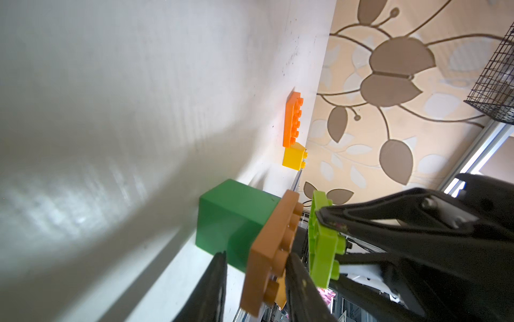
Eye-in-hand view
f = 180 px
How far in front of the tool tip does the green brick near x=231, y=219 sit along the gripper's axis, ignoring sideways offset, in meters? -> 0.008 m.
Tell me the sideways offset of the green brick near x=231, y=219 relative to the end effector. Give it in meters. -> Left by 0.013 m.
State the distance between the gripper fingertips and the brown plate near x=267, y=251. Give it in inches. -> 1.2 in.
